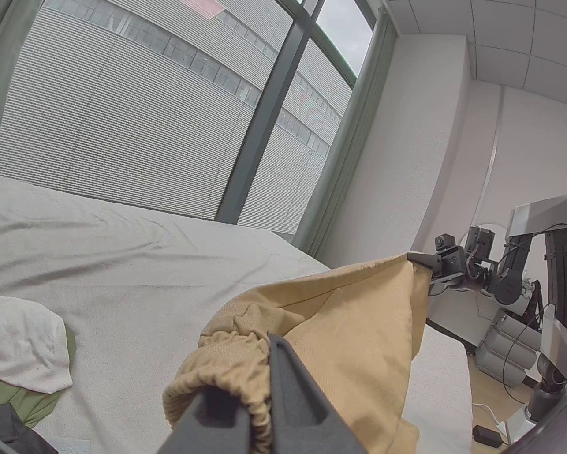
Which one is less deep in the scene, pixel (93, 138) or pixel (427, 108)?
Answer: Pixel (93, 138), I think.
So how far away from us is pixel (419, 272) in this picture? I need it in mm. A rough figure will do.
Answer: Its depth is about 367 mm.
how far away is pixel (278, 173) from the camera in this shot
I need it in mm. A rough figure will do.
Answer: Pixel (278, 173) sits about 1672 mm away.
